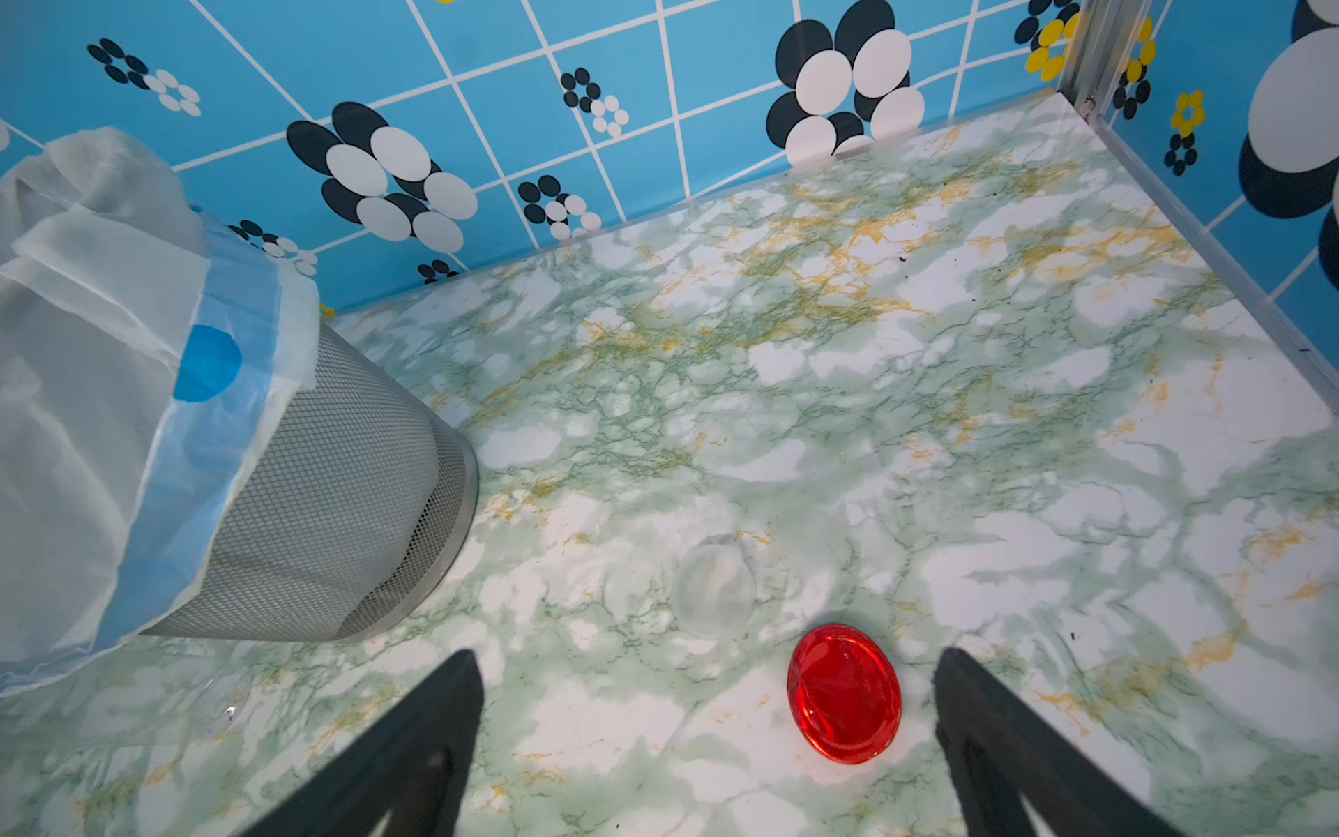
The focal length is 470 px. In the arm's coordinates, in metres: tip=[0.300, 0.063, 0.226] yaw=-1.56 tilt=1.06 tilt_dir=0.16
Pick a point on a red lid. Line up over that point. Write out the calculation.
Red lid: pixel (844, 687)
Going straight down, the gripper lands at: (791, 717)
Error right in the picture ≈ 0.031 m
Error up in the picture ≈ 0.014 m
Picture right, in the arm's axes = (cos(yaw), sin(yaw)) = (cos(-1.56), sin(-1.56)) = (0.011, -1.000)
Picture up, in the arm's axes = (-sin(yaw), cos(yaw)) = (1.000, 0.011)
Move = error right * picture right + error up * picture up = 0.031 * (0.011, -1.000) + 0.014 * (1.000, 0.011) = (0.014, -0.031) m
Target = tip + move = (0.300, 0.063) + (0.014, -0.031) = (0.314, 0.032) m
Distance to move = sqrt(0.014^2 + (-0.031)^2) = 0.034 m
Lined up already (within 0.02 m)? 0.034 >= 0.02, so no
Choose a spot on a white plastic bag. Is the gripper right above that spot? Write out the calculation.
White plastic bag: pixel (155, 323)
Going straight down, the gripper lands at: (791, 717)
Error right in the picture ≈ -0.220 m
Error up in the picture ≈ 0.117 m
Picture right, in the arm's axes = (cos(yaw), sin(yaw)) = (cos(-1.56), sin(-1.56)) = (0.011, -1.000)
Picture up, in the arm's axes = (-sin(yaw), cos(yaw)) = (1.000, 0.011)
Move = error right * picture right + error up * picture up = -0.220 * (0.011, -1.000) + 0.117 * (1.000, 0.011) = (0.115, 0.221) m
Target = tip + move = (0.300, 0.063) + (0.115, 0.221) = (0.415, 0.284) m
Distance to move = sqrt(0.115^2 + 0.221^2) = 0.249 m
Lined up (within 0.02 m)? 0.249 >= 0.02, so no
